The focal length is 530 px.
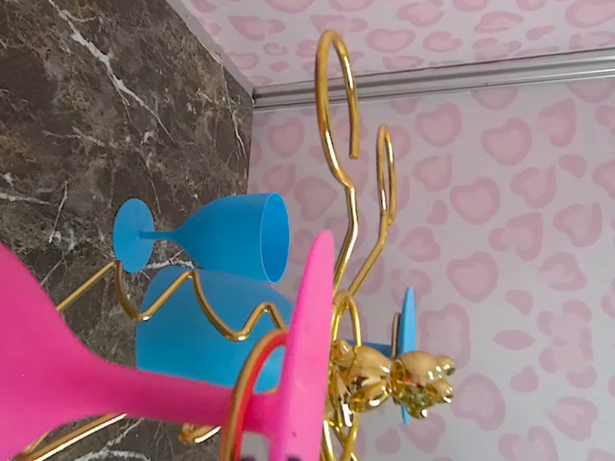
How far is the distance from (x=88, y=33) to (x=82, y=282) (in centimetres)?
22.6

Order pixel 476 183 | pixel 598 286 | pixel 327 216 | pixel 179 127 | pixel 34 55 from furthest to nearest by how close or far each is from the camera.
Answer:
pixel 327 216 → pixel 476 183 → pixel 598 286 → pixel 179 127 → pixel 34 55

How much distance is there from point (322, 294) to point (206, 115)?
2.148 feet

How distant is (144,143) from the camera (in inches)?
22.90

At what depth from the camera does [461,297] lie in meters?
0.828

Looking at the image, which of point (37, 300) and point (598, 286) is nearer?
point (37, 300)

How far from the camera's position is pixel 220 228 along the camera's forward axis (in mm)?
496

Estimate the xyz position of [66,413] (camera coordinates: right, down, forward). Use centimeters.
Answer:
(-5.5, 3.8, 11.8)

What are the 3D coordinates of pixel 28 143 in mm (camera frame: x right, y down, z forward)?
(-236, -69, 420)

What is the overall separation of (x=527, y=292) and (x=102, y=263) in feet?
1.969

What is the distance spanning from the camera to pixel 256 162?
956 mm

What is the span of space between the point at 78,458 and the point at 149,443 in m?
0.120

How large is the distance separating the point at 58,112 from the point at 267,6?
0.354 meters

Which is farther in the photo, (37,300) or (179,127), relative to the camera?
(179,127)

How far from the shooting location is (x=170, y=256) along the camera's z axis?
2.101 ft

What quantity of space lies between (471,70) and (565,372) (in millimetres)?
435

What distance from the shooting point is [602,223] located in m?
0.790

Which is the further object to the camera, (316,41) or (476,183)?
(476,183)

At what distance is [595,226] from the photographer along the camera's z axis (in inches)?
31.18

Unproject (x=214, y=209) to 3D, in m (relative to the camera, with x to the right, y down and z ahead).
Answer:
(-0.094, -0.021, 0.510)

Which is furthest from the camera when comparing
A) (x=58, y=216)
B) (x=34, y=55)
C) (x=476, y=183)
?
(x=476, y=183)

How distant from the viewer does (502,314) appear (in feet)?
2.657

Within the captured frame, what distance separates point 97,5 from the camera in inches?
19.66
